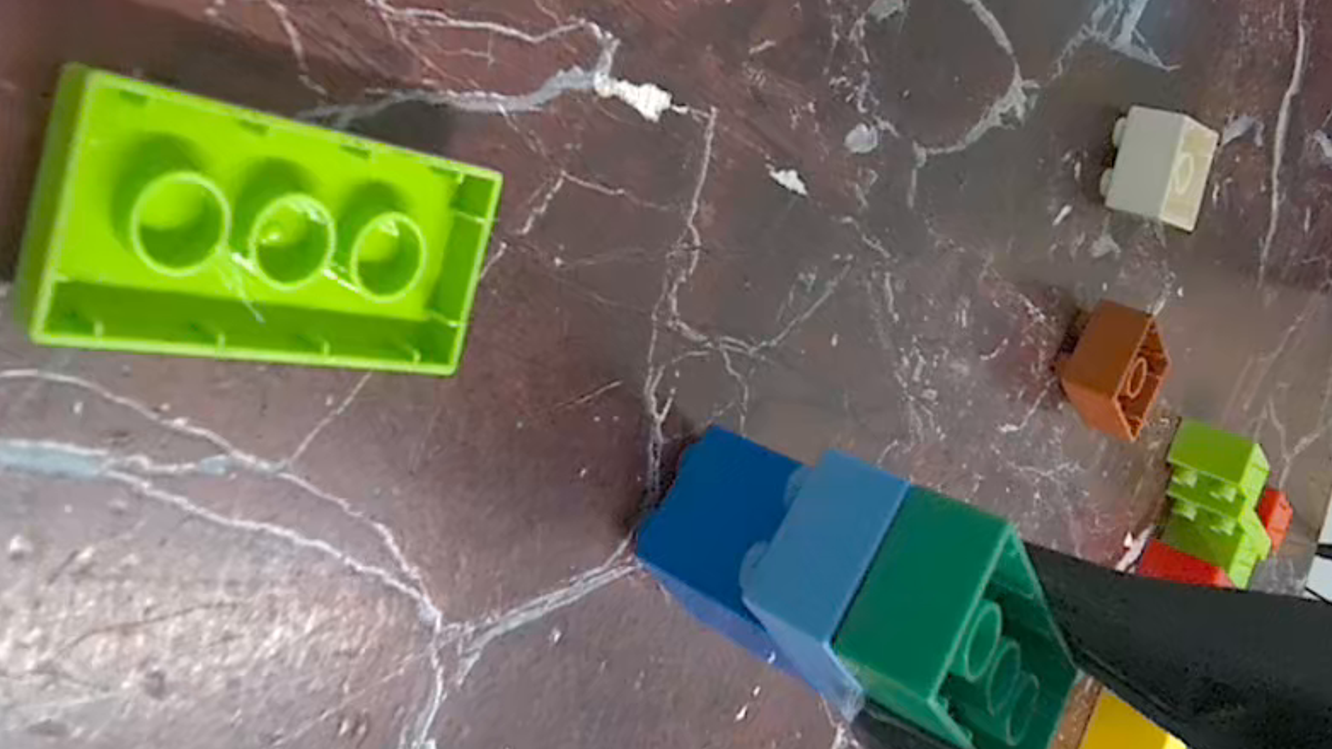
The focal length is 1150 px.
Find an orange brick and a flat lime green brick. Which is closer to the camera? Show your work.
Orange brick: at (1116, 369), depth ~ 37.3 cm
Flat lime green brick: at (260, 249), depth ~ 16.4 cm
Comparison: 16.4 < 37.3
Answer: flat lime green brick
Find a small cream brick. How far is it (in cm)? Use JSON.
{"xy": [1164, 169], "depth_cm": 36.7}
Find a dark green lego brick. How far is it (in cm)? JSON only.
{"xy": [950, 664], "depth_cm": 19.4}
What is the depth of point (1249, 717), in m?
0.206
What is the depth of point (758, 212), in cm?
25.6
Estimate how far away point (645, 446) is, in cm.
24.5
